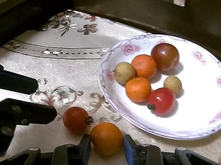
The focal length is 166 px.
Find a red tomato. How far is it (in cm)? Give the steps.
Pixel: (76, 120)
Edge pixels: (67, 109), (86, 130)
Span in the image = √((86 - 67)² + (130 - 109)²) = 28 px
Physical span ≈ 3.1 cm
Depth = focal length × physical span / span in the image = 166 × 3.1 / 28 = 18.4 cm
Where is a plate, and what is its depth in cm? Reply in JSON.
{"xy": [212, 120], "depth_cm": 16.0}
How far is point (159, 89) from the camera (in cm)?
17.8
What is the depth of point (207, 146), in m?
0.161
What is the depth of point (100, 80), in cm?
18.5
